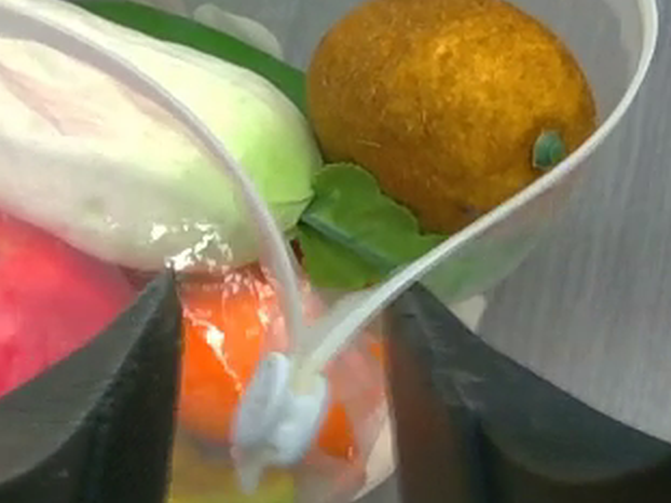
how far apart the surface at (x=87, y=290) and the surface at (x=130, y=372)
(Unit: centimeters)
I'd say 8.9cm.
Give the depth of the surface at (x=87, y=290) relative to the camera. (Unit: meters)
Estimated at 0.190m.
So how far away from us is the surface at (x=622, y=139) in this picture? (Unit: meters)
Maybe 0.316m.
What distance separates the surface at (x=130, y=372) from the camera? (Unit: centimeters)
Depth: 10.6cm.
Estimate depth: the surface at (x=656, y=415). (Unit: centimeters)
Around 27.9cm.
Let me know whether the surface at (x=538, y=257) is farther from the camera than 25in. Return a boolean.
false
